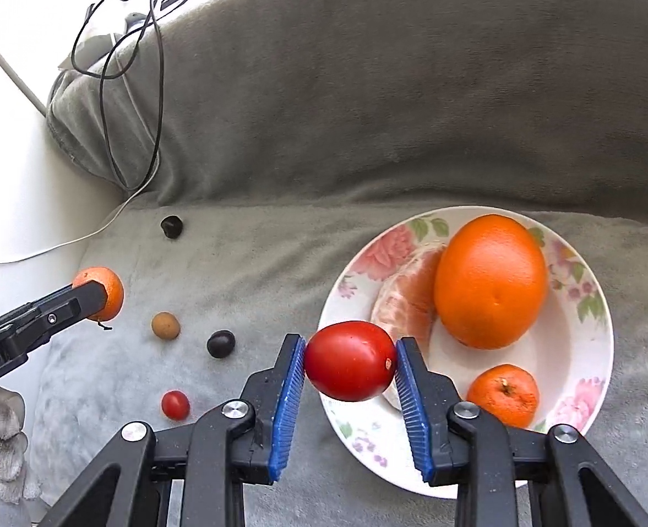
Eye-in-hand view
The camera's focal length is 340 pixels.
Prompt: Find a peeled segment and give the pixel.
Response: x=408, y=292

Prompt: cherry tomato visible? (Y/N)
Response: Y

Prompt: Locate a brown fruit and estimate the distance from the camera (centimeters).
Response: x=165, y=325, 28.2cm

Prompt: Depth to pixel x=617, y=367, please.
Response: about 14.8cm

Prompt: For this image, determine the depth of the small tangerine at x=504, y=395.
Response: about 14.5cm

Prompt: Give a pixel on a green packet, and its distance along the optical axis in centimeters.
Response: I can't tell, because I don't see any green packet.

